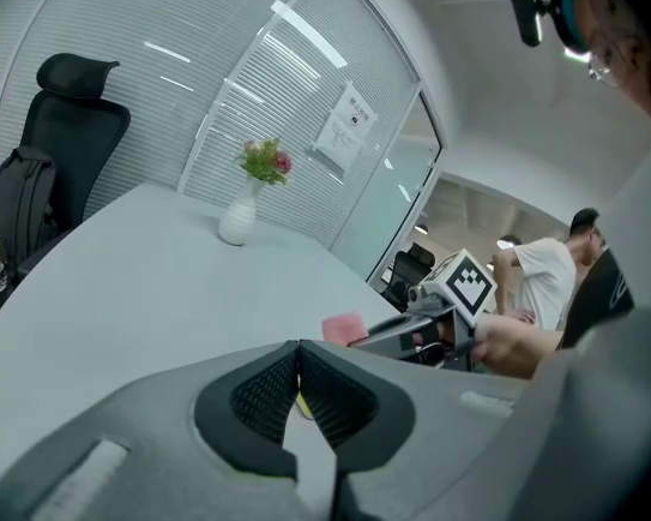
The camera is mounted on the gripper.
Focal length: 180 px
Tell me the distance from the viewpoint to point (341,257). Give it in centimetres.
163.5
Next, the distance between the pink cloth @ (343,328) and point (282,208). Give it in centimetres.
94.9
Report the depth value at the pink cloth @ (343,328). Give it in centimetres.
21.9
